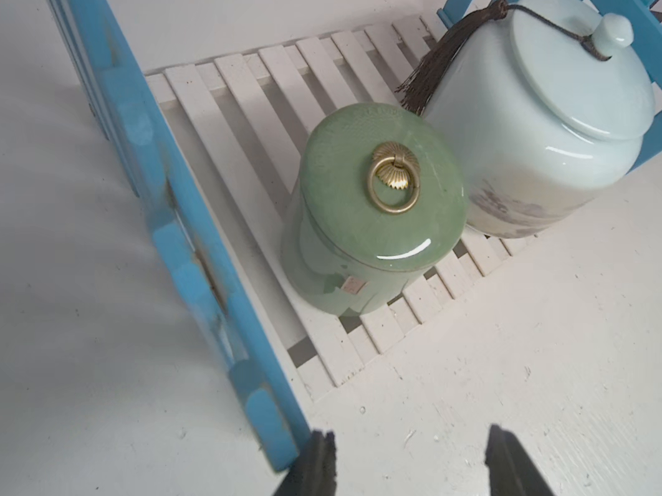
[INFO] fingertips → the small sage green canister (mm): 101
